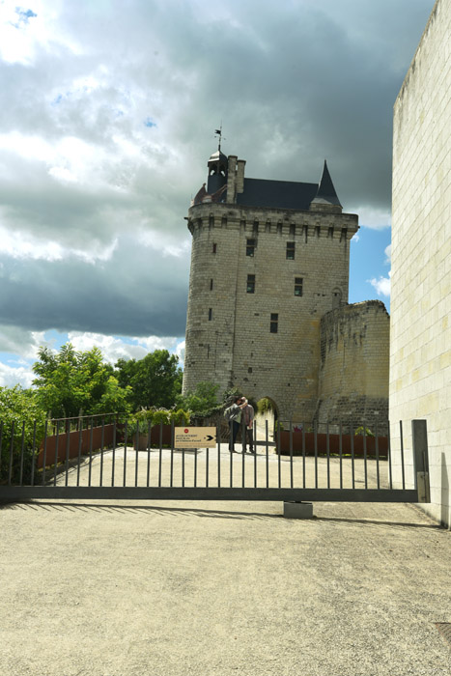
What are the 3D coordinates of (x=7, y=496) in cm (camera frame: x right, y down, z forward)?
(-296, 215, 719)

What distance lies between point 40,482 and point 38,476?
47 cm

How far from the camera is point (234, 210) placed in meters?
37.8

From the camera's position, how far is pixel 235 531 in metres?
6.02

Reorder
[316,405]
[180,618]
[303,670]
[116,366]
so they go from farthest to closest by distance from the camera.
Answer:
[116,366] → [316,405] → [180,618] → [303,670]

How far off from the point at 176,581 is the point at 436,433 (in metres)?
4.21

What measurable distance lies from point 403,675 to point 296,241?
37114 millimetres

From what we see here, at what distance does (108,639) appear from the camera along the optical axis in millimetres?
3031

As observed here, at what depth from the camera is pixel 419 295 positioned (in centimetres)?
802

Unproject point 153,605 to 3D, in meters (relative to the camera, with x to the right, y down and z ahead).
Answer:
(-0.49, 1.82, 3.61)

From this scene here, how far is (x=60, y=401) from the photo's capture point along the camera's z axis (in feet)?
54.2

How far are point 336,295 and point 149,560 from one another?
34.9 m

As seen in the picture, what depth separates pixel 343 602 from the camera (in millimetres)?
3771

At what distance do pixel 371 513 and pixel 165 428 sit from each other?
35.0 ft

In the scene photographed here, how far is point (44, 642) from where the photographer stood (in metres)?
2.97

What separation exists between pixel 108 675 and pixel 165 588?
1.37 m

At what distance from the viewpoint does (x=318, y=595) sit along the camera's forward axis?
3.89 metres

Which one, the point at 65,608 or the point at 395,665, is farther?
the point at 65,608

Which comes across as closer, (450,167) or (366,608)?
(366,608)

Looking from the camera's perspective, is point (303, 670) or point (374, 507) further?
point (374, 507)

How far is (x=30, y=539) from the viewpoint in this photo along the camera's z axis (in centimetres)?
543

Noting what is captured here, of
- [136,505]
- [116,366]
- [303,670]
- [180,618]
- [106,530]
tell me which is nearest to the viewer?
[303,670]

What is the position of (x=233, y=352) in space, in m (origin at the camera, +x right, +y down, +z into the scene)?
(0.53, 0.97, 36.56)
